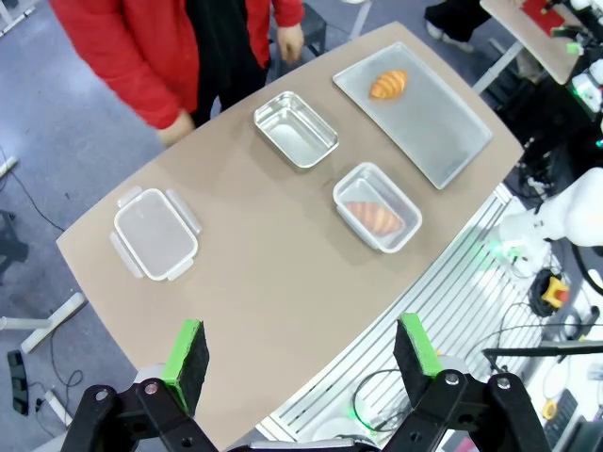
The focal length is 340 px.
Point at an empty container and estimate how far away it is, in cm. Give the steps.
Location: (297, 129)
Edges: (268, 102), (323, 157)
Size in pixels = √((323 − 268)² + (157 − 102)²) = 78 px
Actual size ≈ 18.5 cm
Depth = focal length × actual size ÷ size in pixels = 340 × 18.5 ÷ 78 = 80.6 cm
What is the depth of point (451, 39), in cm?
217.1
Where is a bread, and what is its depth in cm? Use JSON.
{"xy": [387, 84], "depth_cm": 83.0}
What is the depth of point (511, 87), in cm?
216.3
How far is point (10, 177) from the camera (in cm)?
148.0
